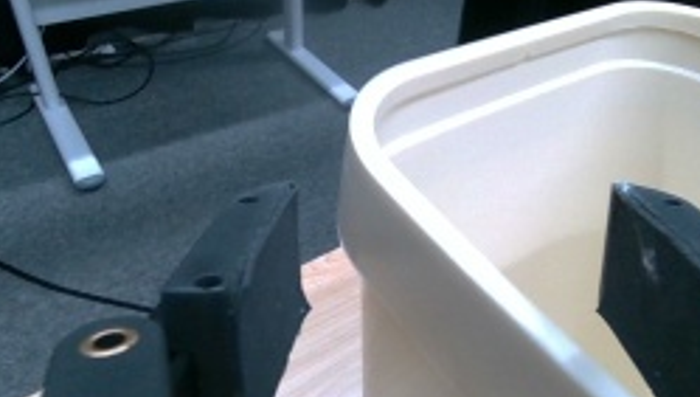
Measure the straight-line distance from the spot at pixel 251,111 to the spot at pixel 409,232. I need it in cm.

around 169.6 cm

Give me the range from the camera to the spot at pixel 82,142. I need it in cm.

around 158.7 cm

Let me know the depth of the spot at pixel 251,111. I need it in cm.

around 178.4 cm

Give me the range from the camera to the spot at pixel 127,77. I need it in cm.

around 188.4 cm

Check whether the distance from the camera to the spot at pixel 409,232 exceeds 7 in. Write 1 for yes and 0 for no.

0

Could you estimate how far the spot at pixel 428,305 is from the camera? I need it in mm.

around 136 mm

